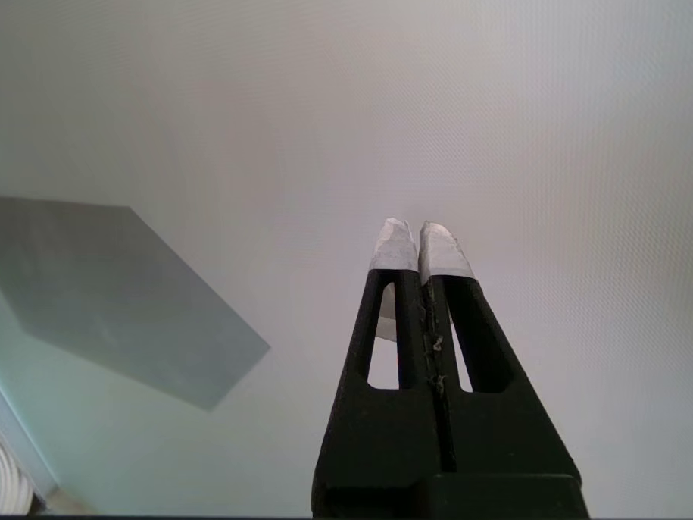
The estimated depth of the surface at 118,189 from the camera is 313 millimetres.
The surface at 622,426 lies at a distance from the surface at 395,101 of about 207 millimetres.
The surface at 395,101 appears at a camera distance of 222 millimetres.
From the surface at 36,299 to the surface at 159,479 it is 194 millimetres.
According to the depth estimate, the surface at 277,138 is 254 millimetres from the camera.
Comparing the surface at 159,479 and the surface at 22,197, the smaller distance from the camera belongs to the surface at 22,197.
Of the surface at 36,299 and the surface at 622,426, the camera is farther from the surface at 36,299.
